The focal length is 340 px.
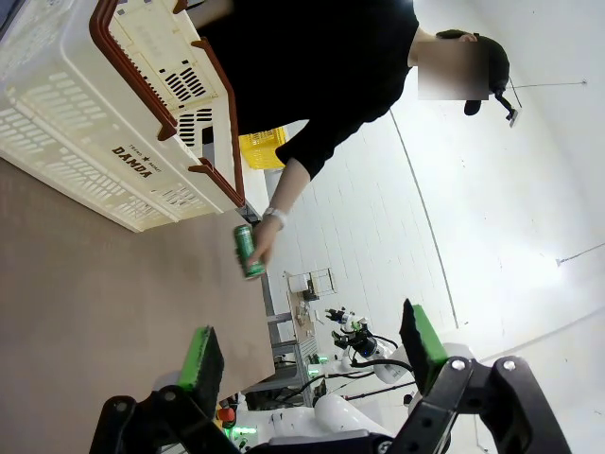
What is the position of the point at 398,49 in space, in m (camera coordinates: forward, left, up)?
(0.836, -0.263, 0.507)

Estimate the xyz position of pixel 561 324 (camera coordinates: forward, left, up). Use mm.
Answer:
(3283, -3169, -1135)

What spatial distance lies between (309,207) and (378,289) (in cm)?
138.5

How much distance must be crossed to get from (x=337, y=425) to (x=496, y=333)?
3.510m

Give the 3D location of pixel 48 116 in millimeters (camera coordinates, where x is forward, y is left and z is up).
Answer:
(248, 241, 109)

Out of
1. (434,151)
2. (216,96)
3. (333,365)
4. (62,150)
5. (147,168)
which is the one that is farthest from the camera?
(434,151)

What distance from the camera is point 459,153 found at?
4022mm

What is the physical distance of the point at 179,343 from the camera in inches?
24.15

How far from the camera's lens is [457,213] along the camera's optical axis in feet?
12.884

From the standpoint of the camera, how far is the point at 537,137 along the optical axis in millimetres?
3718

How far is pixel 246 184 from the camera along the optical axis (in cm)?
154.1

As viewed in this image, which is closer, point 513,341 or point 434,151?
point 513,341

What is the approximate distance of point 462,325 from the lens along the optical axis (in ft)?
12.141

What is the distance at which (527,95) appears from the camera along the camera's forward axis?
3.819m

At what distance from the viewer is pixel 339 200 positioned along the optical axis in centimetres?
438.7

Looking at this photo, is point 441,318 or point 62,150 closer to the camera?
point 62,150

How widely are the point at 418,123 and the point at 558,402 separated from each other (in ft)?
13.509

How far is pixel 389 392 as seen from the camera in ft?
11.324

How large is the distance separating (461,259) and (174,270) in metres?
3.842

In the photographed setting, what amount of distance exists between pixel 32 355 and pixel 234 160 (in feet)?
1.400

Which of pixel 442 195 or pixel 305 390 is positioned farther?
pixel 442 195

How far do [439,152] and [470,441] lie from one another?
12.084 feet

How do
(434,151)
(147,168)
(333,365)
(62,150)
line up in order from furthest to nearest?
(434,151) → (333,365) → (147,168) → (62,150)
